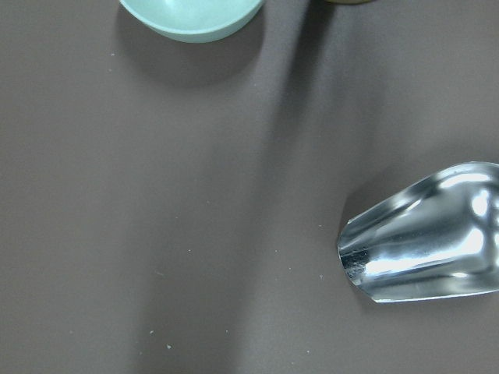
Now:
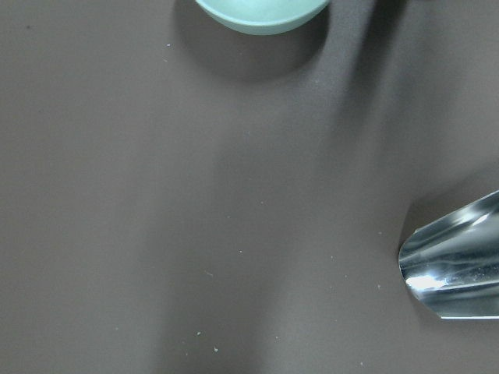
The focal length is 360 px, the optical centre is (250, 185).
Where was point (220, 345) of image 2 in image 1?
[174, 342]
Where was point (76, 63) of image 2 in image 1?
[22, 75]
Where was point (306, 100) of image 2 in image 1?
[245, 103]
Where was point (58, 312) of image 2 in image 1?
[14, 320]
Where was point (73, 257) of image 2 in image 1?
[27, 265]
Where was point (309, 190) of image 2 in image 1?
[252, 188]
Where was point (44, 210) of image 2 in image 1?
out of view
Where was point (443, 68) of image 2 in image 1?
[371, 68]
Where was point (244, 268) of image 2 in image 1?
[194, 266]
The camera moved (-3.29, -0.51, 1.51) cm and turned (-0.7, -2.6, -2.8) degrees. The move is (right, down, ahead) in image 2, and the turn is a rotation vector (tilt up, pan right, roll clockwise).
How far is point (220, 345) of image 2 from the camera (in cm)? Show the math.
Same point in image 1: (174, 342)
Lens distortion: small
With the camera's turn undone = (174, 342) rotated by (0.7, 2.6, 2.8) degrees = (184, 332)
Shift in x = 184 - 220 = -36 px
Pixels from centre = 184 - 250 = -66 px
Depth = (focal length * move right - pixels from centre * move ahead) / shift = (360 * (-3.29) - (-66) * 1.51) / (-36) = (-1184.4 - (-99.66)) / (-36) = -1084.74 / (-36) = 30.1 cm
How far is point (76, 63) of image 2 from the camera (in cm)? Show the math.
Same point in image 1: (22, 75)
Lens distortion: small
With the camera's turn undone = (22, 75) rotated by (0.7, 2.6, 2.8) degrees = (49, 63)
Shift in x = 49 - 76 = -27 px
Pixels from centre = 49 - 250 = -201 px
Depth = (focal length * move right - pixels from centre * move ahead) / shift = (360 * (-3.29) - (-201) * 1.51) / (-27) = (-1184.4 - (-303.51)) / (-27) = -880.89 / (-27) = 32.6 cm
